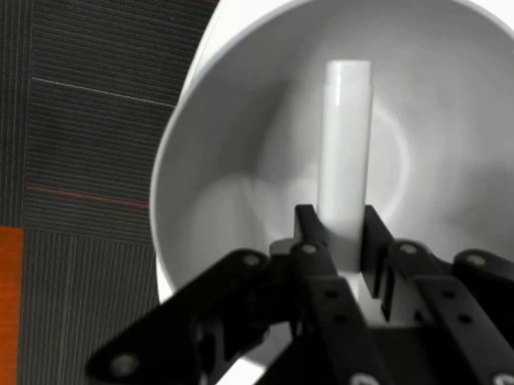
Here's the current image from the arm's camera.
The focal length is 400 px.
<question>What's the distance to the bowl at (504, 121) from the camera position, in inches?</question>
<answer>Roughly 7.1 inches from the viewpoint.</answer>
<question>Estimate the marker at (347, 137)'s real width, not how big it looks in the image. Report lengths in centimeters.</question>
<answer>My estimate is 1.8 centimeters.</answer>
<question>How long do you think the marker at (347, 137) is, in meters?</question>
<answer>0.067 meters.</answer>
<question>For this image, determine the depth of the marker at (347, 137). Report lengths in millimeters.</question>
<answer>Roughly 144 millimeters.</answer>
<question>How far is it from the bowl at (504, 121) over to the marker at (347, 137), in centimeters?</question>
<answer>It comes to 8.7 centimeters.</answer>
